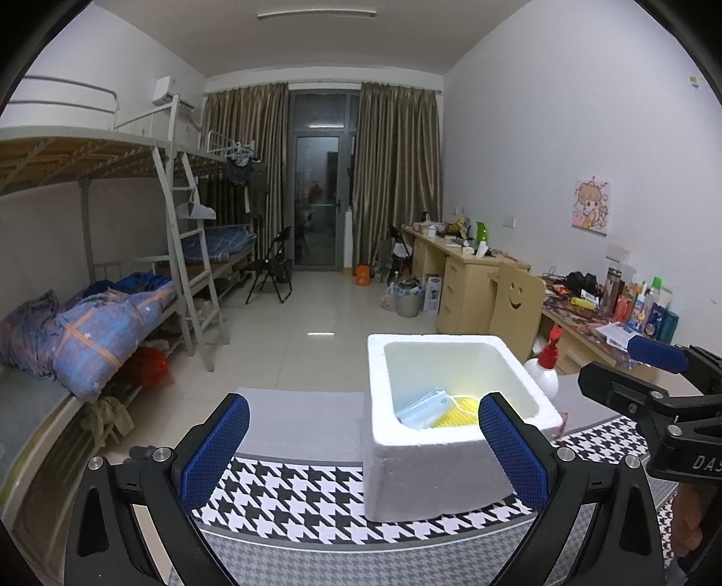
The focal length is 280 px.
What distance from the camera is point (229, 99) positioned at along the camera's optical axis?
8.650 ft

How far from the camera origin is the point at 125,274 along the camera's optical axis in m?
1.69

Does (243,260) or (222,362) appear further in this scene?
(243,260)

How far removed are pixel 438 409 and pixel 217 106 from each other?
171.39 inches

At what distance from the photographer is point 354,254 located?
12.143 ft

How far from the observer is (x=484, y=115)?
2072mm

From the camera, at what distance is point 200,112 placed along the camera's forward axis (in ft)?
8.52

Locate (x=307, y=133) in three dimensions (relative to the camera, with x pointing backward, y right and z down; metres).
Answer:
(-3.162, -0.748, -2.463)

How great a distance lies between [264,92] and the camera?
266.7 cm

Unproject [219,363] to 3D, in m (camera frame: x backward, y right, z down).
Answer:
(-1.732, -1.000, 0.341)

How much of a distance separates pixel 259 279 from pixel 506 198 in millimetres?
2911

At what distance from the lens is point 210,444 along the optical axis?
0.248ft

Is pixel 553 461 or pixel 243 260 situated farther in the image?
pixel 243 260

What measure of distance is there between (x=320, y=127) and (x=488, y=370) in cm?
392.4

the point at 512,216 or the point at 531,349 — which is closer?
the point at 531,349

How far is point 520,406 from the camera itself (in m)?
0.25

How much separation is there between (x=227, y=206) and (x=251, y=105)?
148.7 centimetres

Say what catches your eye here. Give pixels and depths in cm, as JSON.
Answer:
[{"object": "white foam box", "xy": [433, 464], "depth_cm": 19.8}, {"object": "red trigger", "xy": [546, 365], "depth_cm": 29.8}, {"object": "blue face mask", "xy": [422, 413], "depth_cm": 35.0}, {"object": "houndstooth cloth", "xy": [289, 496], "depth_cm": 27.8}]
